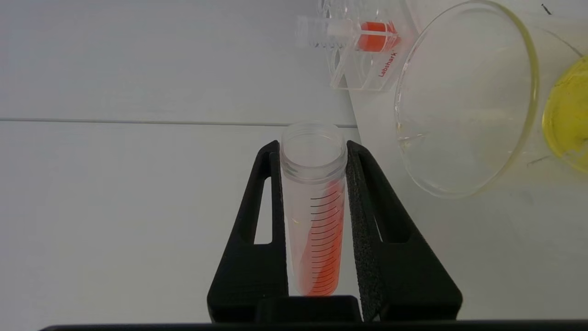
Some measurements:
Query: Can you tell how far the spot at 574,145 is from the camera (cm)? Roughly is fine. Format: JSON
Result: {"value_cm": 17}
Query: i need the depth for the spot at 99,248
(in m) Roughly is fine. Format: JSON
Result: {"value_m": 0.33}
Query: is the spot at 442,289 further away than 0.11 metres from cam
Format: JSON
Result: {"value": false}
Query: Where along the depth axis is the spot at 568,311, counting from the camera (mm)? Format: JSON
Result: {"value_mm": 188}
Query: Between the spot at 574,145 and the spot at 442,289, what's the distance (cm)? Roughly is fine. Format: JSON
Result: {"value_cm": 17}
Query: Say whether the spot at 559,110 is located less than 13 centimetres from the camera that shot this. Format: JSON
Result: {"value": false}
